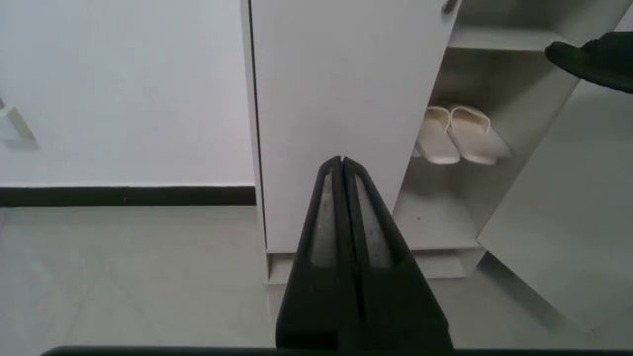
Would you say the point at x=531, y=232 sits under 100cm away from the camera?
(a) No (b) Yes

(b)

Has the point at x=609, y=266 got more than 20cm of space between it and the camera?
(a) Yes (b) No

(a)

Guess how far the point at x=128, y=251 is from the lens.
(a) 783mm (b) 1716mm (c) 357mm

(a)

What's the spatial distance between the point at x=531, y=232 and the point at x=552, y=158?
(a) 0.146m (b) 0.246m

(a)

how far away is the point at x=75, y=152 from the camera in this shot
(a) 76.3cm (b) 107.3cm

(a)

